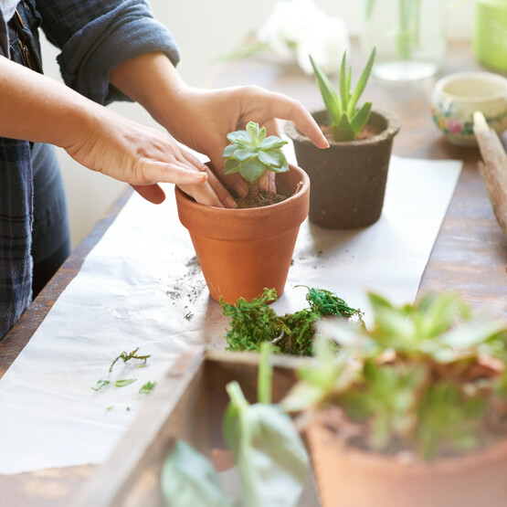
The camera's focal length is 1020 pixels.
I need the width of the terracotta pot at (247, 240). 0.110 m.
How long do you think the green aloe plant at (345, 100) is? 0.085 m.
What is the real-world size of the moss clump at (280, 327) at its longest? 0.107 m.
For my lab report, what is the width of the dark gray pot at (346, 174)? 0.125 m.
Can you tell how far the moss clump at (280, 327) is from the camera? 0.821 m.
